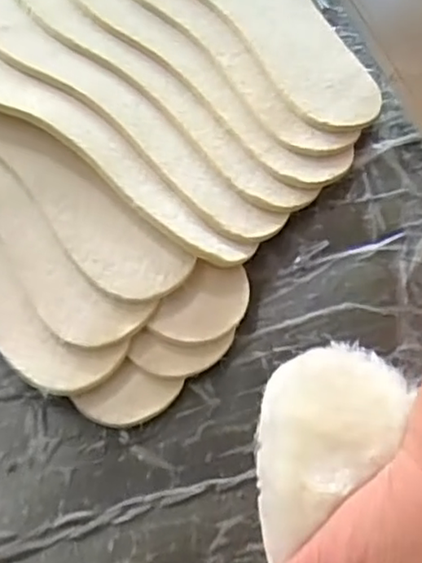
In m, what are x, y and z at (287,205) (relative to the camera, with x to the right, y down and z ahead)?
(0.045, -0.045, 0.379)

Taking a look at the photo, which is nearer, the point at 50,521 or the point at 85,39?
the point at 50,521

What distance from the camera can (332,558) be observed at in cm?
28.8

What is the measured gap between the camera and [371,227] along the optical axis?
1.270ft

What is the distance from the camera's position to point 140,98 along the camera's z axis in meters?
0.396

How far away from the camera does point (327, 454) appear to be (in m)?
0.313

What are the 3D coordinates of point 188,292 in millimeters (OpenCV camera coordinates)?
(-12, 5, 349)

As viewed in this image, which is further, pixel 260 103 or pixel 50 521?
pixel 260 103

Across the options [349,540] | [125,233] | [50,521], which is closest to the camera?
[349,540]

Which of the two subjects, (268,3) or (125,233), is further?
(268,3)

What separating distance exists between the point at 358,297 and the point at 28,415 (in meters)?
0.189

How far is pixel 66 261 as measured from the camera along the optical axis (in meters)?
0.351

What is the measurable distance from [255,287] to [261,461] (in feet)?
0.316

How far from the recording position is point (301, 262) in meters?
0.380

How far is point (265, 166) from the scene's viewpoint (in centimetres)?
38.4

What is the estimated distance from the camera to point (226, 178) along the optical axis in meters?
0.378

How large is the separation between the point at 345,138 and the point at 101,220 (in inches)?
6.31

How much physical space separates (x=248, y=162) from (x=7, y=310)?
0.533 ft

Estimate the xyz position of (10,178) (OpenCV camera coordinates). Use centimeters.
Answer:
(-11.6, -6.0, 37.0)

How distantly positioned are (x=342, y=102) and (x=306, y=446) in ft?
0.713

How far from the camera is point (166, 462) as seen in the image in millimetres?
334

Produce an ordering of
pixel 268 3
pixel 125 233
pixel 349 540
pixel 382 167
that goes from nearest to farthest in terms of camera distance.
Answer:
pixel 349 540
pixel 125 233
pixel 382 167
pixel 268 3

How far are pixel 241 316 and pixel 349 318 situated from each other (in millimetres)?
61
